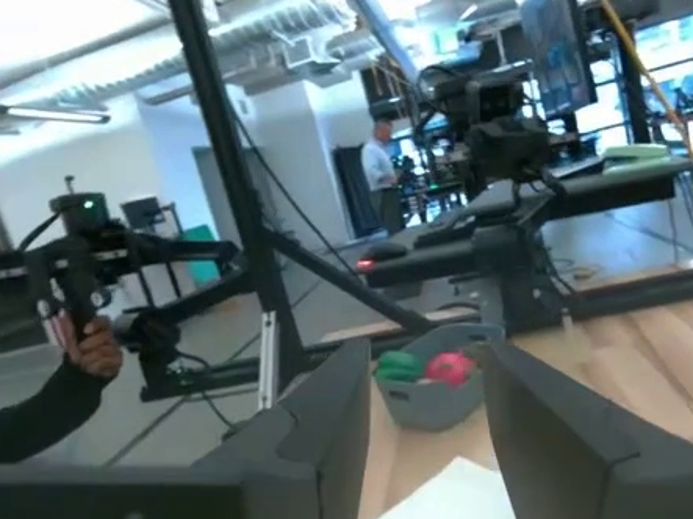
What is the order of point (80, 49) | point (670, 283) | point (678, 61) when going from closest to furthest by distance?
point (670, 283) → point (678, 61) → point (80, 49)

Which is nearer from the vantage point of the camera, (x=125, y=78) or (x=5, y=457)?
(x=5, y=457)

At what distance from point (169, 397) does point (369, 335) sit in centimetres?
34.7

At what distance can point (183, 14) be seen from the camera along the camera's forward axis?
71.4 cm

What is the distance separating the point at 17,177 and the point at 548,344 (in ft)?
18.148

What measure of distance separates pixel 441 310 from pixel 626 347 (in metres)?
0.396

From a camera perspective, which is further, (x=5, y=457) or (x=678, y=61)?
(x=678, y=61)

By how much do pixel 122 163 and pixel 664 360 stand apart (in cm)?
530.1

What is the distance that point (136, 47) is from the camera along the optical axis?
4.963m

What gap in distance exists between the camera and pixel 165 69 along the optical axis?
5.041 m

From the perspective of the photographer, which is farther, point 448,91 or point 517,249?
point 517,249

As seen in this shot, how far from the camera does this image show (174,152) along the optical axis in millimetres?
5249

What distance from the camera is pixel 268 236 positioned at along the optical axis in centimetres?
76.8

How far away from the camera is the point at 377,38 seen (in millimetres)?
4964

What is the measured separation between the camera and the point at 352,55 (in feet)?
17.423

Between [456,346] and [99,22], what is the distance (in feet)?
17.068

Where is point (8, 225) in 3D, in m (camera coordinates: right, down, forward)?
(-3.151, -0.313, 5.007)

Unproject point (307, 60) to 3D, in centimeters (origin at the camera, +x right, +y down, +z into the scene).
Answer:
(-38.4, -204.0, 527.5)

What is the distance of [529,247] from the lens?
2.281 ft

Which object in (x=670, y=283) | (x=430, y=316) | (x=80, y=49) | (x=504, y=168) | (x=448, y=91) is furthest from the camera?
(x=80, y=49)

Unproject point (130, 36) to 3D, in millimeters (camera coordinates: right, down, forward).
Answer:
(-2003, -2086, 4936)

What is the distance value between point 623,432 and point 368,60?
223.01 inches

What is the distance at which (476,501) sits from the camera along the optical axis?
0.383m
